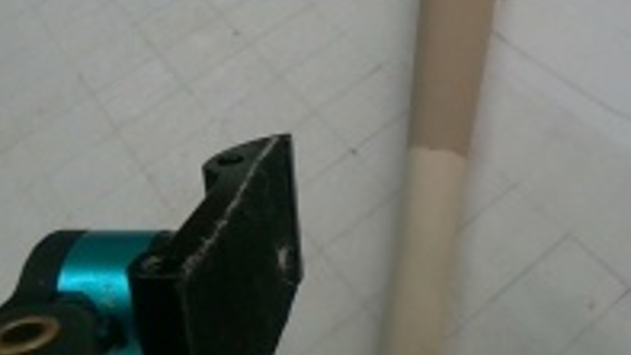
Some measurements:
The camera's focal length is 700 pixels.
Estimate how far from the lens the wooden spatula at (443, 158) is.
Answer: approx. 17.9 centimetres
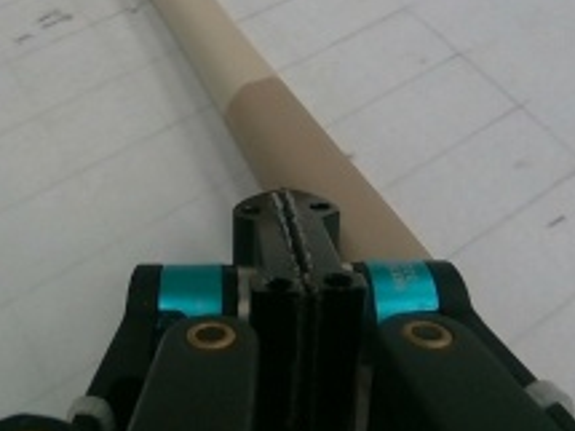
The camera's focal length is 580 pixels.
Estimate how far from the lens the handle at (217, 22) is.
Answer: approx. 13.9 centimetres
